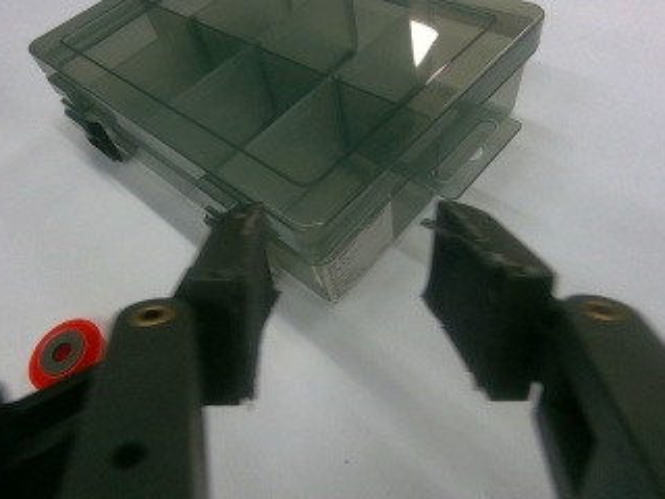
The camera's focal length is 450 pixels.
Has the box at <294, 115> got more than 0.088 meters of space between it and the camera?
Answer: yes
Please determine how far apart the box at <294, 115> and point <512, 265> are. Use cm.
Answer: 11.4 centimeters
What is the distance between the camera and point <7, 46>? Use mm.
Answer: 326 millimeters
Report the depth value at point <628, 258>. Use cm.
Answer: 16.1 centimeters
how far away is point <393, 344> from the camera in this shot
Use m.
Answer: 0.155 meters
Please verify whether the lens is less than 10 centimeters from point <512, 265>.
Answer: yes
